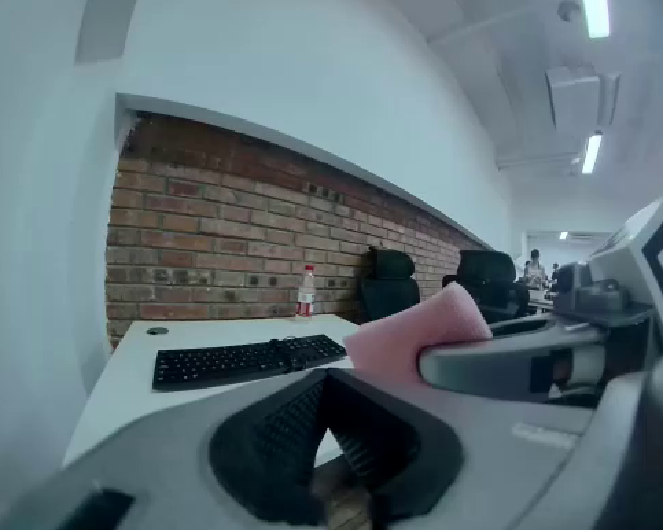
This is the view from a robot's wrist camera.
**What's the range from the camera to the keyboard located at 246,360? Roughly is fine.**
The keyboard located at 246,360 sits about 40 cm away.

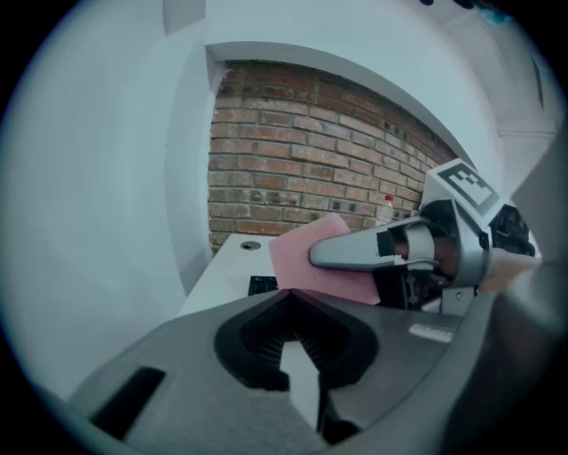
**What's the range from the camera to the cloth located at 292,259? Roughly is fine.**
The cloth located at 292,259 sits about 14 cm away.

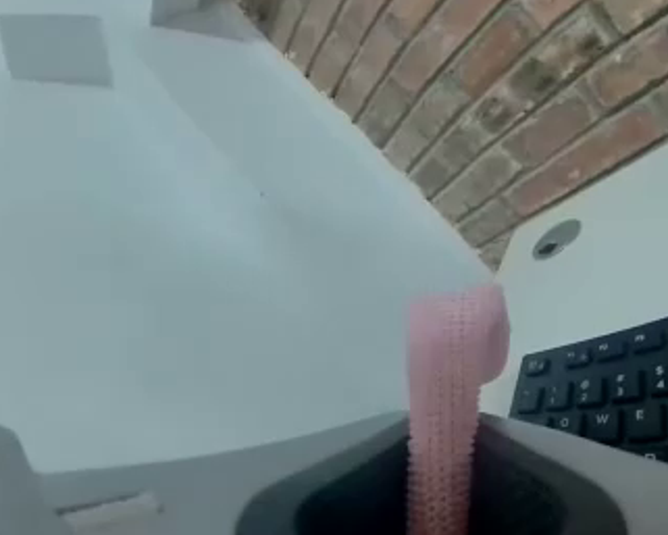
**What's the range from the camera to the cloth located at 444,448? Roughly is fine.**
The cloth located at 444,448 sits about 7 cm away.

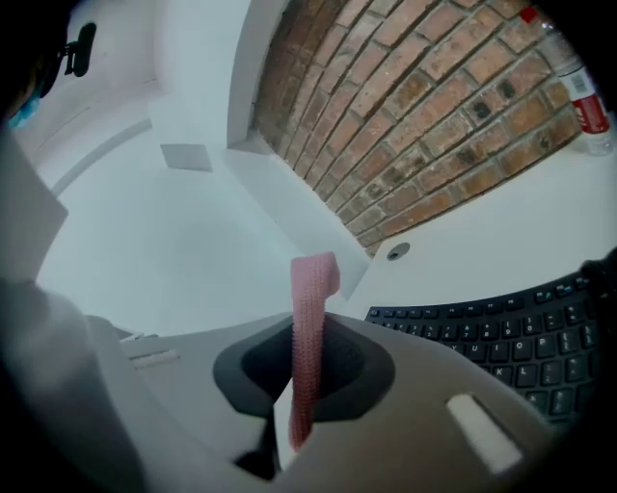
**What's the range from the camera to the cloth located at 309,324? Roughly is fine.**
The cloth located at 309,324 sits about 8 cm away.

